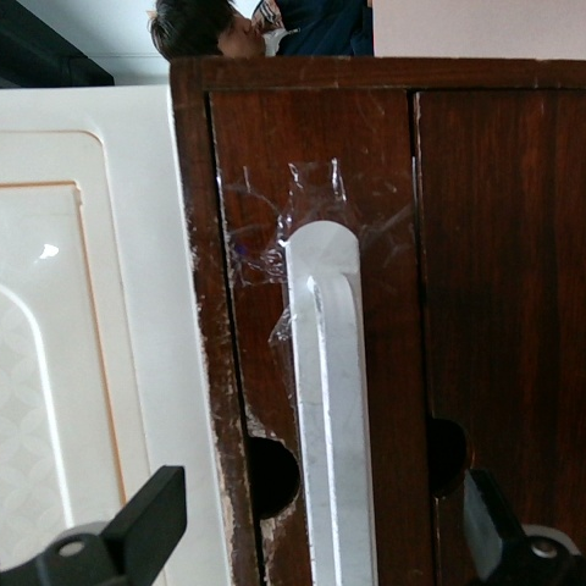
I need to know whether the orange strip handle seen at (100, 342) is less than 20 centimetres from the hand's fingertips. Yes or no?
Yes.

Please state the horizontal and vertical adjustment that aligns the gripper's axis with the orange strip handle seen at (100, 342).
9.4 centimetres left, 2.9 centimetres up.

